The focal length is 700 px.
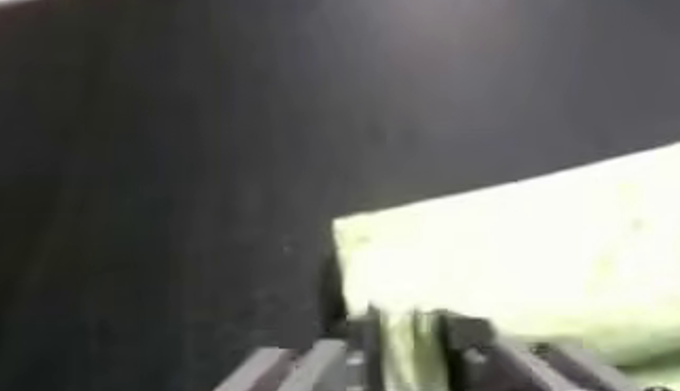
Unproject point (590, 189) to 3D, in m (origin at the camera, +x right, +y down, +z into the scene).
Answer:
(0.108, -0.003, 0.294)

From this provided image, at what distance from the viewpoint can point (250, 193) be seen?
0.356 m

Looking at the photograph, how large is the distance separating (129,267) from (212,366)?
78 millimetres

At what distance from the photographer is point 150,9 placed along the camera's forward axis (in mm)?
532

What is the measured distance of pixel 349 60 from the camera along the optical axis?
0.433 meters

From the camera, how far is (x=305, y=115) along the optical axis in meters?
0.398

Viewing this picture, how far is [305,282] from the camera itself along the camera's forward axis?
306 millimetres

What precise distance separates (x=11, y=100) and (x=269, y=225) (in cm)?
23.6

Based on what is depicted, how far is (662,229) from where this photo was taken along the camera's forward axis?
27.9cm

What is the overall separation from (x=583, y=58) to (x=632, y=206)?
0.444ft

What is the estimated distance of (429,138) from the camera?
364mm

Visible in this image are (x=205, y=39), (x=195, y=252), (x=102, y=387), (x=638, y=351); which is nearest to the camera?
(x=638, y=351)

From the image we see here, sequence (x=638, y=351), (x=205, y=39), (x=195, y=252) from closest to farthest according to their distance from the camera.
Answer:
(x=638, y=351), (x=195, y=252), (x=205, y=39)

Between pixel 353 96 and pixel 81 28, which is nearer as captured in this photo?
pixel 353 96

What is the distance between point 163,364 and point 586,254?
0.177 meters

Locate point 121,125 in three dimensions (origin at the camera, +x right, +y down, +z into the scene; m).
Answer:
(-0.130, -0.042, 0.423)

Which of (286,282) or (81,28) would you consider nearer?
(286,282)

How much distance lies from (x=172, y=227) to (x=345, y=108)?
117mm

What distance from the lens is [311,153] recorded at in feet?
1.221

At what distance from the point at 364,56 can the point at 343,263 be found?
0.183 meters

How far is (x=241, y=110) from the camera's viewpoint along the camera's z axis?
16.24 inches

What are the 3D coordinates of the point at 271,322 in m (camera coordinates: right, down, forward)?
(-0.028, 0.052, 0.294)

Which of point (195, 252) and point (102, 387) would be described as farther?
point (195, 252)
